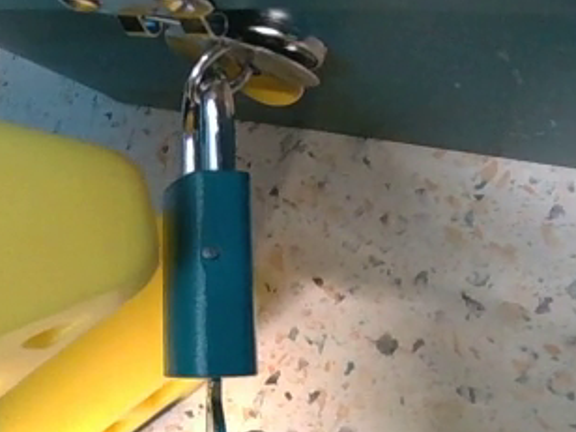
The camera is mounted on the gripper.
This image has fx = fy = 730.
[request] I'd like the distance from the camera to the thin grey key @ (217, 431). In inches, please. Don't use digits.
[reply] Three inches
[request] I'd like the distance from the camera to the small blue padlock @ (210, 275). In inches, please. Don't use digits.
[reply] Three inches
[request] I'd like the distance from the camera to the hasp @ (186, 14). In inches, please. Don't use digits.
[reply] Three inches
